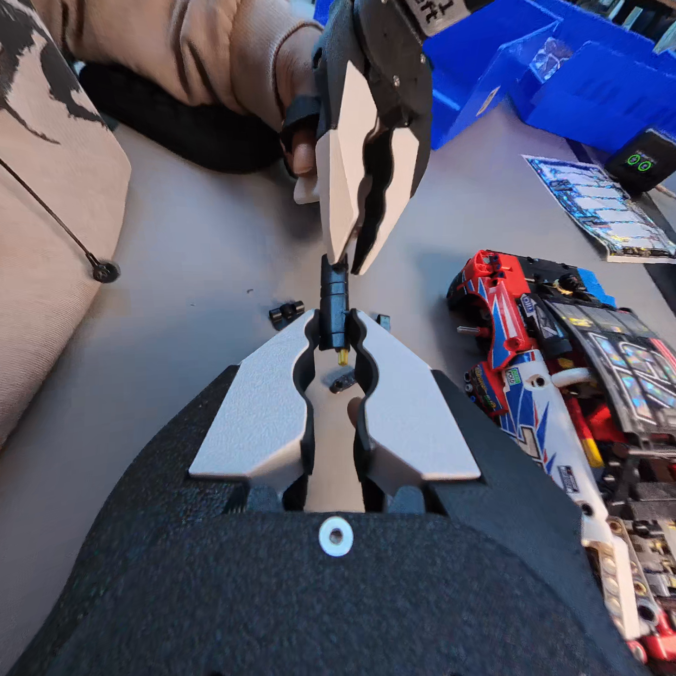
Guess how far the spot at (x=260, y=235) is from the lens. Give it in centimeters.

22.6 centimeters

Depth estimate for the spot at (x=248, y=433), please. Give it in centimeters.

7.2 centimeters

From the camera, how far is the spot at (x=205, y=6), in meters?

0.200 meters

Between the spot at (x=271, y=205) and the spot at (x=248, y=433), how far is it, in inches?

8.8 inches

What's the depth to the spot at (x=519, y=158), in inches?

15.8 inches

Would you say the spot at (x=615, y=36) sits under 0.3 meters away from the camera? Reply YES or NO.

NO

